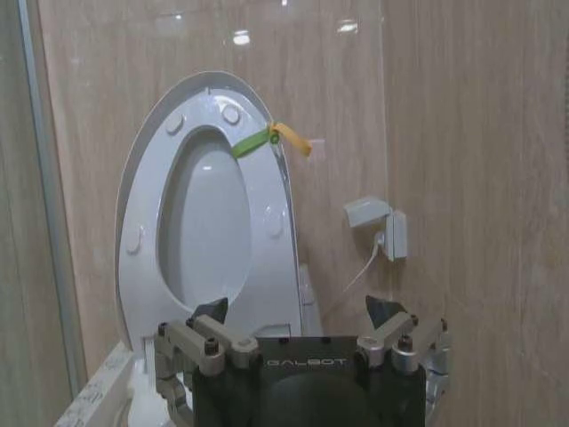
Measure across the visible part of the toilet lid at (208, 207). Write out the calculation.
Physical size ≈ 36.8 cm
Endpoints: (116, 218), (289, 199)
Size in pixels = √((289 − 116)² + (218 − 199)²) = 174 px
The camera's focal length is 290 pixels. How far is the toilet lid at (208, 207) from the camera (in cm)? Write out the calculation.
Depth = focal length × physical size ÷ size in pixels = 290 × 36.8 ÷ 174 = 61.3 cm
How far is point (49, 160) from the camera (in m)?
0.918
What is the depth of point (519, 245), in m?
0.382
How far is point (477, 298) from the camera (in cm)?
48.0
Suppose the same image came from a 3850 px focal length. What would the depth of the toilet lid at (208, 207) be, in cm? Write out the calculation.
Depth = focal length × physical size ÷ size in pixels = 3850 × 36.8 ÷ 174 = 814.3 cm
